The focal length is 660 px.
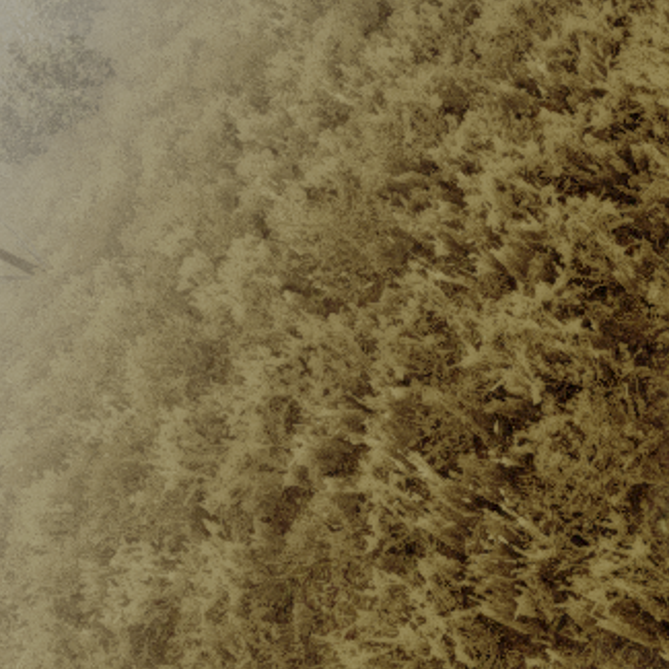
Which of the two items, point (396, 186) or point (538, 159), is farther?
point (396, 186)

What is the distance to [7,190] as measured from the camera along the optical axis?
630 inches

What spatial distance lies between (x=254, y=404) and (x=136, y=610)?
1.55 m

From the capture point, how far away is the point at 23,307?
10.6 m

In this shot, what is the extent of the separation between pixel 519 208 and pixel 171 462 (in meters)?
3.04

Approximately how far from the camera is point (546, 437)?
9.68 feet

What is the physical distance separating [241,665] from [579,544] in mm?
1900

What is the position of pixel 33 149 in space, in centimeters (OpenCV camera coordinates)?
(-706, -441, 1510)

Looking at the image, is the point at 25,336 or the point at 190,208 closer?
the point at 190,208

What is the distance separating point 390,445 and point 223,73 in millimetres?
6045

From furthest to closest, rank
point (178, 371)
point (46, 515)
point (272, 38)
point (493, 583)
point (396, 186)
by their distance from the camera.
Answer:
point (272, 38), point (46, 515), point (178, 371), point (396, 186), point (493, 583)

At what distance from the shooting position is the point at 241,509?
5.17 metres

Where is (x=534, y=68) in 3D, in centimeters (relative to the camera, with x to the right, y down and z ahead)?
(138, -183, 425)

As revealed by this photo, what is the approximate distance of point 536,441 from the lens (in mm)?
3423

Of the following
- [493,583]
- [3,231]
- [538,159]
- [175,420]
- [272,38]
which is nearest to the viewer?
[493,583]

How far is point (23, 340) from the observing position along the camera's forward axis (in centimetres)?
922

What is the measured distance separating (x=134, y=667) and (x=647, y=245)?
4.09 m

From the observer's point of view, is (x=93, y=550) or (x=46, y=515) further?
(x=46, y=515)

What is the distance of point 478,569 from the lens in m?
3.20

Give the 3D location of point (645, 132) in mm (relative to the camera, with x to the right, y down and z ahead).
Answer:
(1751, -1141, 3521)

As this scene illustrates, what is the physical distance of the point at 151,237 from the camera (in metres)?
7.41

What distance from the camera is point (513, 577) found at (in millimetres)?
3358

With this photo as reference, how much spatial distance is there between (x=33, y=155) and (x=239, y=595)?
1380 cm
